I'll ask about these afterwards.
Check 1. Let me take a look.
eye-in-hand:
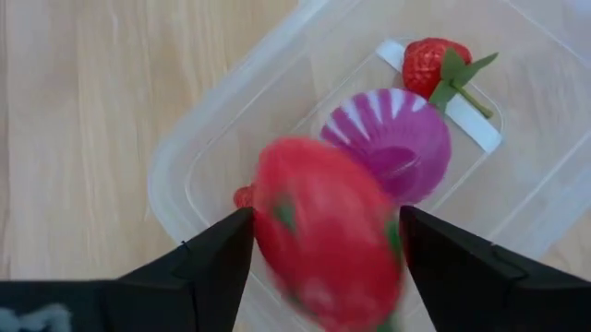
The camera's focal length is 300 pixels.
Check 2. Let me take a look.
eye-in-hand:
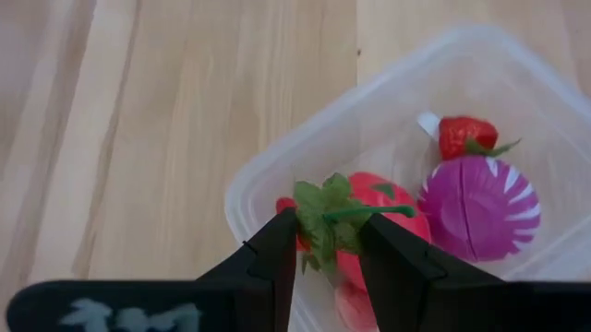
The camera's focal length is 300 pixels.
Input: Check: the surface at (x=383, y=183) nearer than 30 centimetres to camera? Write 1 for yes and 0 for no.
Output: 1
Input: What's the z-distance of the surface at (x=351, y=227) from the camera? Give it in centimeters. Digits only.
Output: 9.6
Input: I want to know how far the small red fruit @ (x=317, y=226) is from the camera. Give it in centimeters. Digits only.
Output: 9.8
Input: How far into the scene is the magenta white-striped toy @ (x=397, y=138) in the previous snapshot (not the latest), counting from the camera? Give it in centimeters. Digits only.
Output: 10.8
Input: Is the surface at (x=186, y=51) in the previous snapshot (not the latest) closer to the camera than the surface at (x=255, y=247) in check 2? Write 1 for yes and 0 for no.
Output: 0
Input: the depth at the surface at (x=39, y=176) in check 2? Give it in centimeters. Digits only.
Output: 23.5
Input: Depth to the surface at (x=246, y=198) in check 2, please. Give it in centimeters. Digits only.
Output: 15.1
